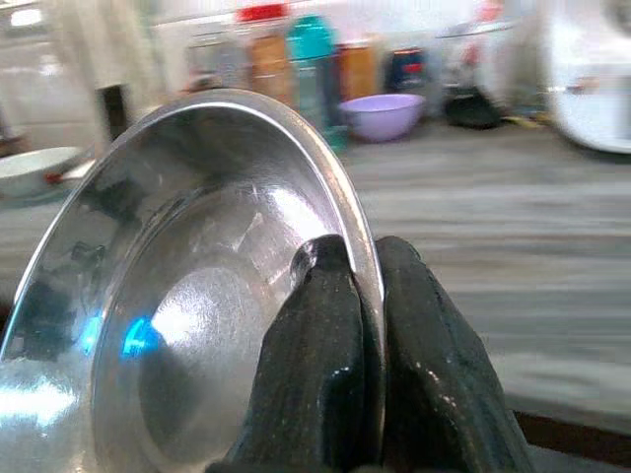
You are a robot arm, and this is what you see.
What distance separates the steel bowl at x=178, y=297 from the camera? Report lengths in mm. 161 millimetres.
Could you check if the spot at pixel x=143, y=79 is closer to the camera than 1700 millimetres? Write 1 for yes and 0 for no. 1
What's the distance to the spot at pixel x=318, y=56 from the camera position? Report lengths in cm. 57.1 centimetres.
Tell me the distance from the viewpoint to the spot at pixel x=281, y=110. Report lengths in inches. 4.1 inches.
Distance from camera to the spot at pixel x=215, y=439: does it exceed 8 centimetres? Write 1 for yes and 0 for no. 1
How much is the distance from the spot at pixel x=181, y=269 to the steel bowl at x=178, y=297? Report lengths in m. 0.011 metres.
